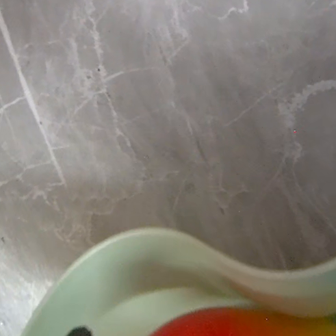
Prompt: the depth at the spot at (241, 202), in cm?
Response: ~15.4 cm

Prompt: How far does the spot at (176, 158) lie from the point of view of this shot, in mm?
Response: ~158 mm

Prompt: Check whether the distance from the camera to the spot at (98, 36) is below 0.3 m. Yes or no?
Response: yes

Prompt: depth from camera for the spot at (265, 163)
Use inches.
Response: ~5.8 in

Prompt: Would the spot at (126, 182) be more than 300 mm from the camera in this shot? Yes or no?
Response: no

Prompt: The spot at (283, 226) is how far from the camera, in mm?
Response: ~152 mm

